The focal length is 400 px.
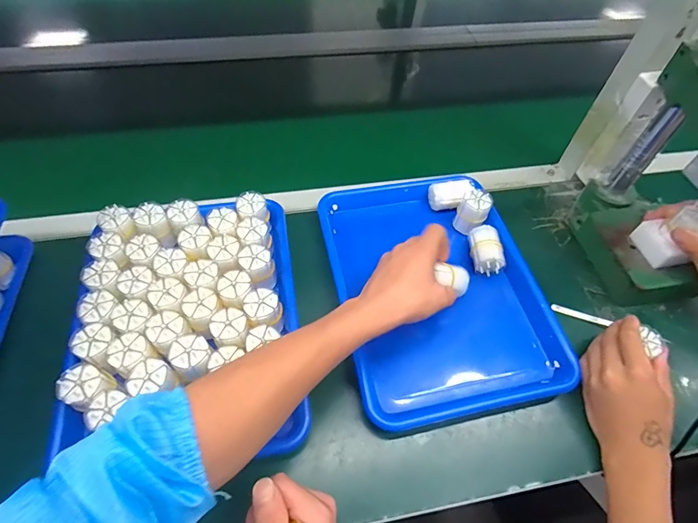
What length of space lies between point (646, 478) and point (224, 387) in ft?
1.288

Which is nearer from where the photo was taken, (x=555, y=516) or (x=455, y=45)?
(x=555, y=516)

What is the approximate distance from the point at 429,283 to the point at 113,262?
0.359m

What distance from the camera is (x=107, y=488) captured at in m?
0.241

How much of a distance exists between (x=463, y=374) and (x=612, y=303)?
0.223m

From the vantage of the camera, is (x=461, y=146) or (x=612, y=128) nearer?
(x=612, y=128)

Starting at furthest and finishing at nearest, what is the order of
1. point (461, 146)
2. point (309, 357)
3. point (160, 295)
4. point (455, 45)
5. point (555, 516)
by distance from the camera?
point (455, 45) > point (461, 146) > point (555, 516) > point (160, 295) > point (309, 357)

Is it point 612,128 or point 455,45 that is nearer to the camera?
point 612,128

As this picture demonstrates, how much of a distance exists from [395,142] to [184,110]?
2.211 ft

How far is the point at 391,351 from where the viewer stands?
495 millimetres

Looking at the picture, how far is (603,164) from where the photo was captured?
588 millimetres

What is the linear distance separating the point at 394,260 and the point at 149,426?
10.45 inches

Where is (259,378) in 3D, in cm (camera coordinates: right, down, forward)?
(-7.1, 9.2, 31.9)

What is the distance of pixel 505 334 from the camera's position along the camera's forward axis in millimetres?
512

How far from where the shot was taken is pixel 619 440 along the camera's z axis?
40.5cm

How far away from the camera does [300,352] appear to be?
1.122 ft

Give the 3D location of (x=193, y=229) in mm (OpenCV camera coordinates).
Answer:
(-191, -39, 497)

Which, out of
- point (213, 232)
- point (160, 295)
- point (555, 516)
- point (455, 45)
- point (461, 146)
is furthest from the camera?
point (455, 45)

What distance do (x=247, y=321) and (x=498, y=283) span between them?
1.054 feet

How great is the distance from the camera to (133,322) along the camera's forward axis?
1.394ft

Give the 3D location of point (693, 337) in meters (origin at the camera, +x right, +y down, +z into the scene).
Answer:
(0.442, 0.098, 0.519)

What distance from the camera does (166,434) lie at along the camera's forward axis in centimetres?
26.9

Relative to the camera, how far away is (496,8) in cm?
234.9
